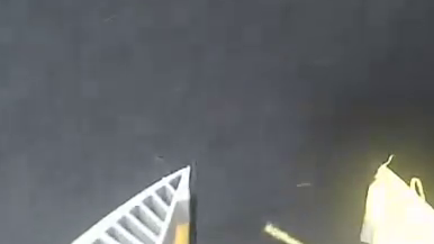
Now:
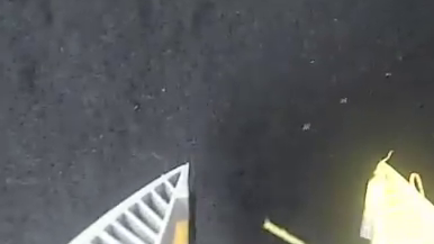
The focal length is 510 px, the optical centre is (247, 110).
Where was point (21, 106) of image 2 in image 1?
out of view
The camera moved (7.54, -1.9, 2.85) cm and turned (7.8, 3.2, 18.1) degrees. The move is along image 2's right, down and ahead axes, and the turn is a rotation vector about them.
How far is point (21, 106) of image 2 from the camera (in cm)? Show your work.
In image 1: out of view, so can't triangulate
Estimated depth ≈ 14.9 cm
